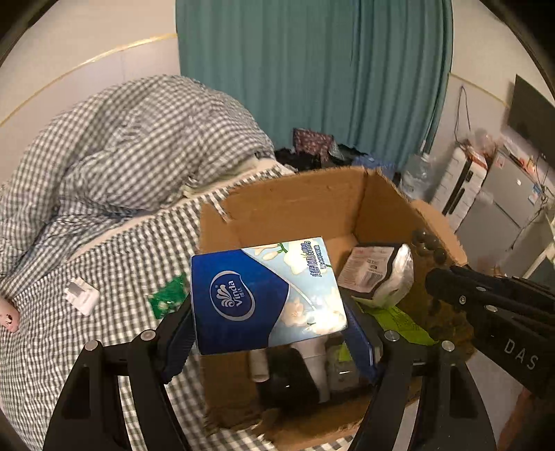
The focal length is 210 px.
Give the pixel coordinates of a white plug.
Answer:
(80,293)

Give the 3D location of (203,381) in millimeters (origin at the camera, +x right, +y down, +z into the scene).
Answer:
(-49, 108, 127)

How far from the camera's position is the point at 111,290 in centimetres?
33.5

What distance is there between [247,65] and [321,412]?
170.6 cm

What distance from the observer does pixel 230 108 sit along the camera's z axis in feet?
1.81

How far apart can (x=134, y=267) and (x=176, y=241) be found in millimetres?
109

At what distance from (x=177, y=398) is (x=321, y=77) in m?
2.13

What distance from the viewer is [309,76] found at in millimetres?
1416

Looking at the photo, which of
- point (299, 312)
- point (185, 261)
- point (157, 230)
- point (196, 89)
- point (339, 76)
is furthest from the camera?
point (339, 76)

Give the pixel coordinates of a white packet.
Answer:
[373, 271]

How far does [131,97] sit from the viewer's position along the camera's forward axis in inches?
14.58

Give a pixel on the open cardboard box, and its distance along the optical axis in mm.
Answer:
(298, 205), 322 mm

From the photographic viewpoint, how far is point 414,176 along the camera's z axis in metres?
1.27

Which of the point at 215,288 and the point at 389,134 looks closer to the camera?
the point at 215,288

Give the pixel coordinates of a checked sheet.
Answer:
[52, 330]

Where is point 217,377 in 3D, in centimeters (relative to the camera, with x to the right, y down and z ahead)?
(-4.3, 11.6, 14.5)

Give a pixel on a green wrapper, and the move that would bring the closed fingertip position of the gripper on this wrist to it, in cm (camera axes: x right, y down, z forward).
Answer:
(167, 295), offset (-16.6, 6.0, 17.9)

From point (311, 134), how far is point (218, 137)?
1572mm

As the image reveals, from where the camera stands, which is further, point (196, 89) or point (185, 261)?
point (196, 89)

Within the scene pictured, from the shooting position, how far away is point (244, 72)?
1.17 metres

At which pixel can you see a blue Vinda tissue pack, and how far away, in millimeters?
(264,295), 96 millimeters

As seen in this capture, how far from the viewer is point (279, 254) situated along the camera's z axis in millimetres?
107

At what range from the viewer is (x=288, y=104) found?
1.56 meters
